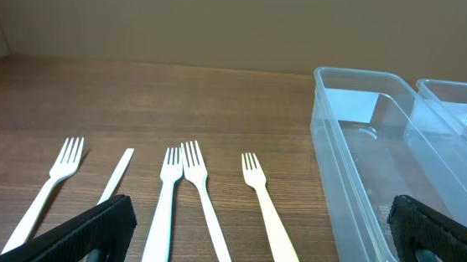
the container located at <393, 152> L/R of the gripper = right
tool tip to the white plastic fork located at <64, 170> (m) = 0.331
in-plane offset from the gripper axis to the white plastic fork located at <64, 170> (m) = left: 0.239; down: 0.132
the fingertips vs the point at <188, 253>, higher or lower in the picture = higher
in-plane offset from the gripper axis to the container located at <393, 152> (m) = right: 0.194; down: 0.162
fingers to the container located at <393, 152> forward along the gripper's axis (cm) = 26.8
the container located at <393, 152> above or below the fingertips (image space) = above
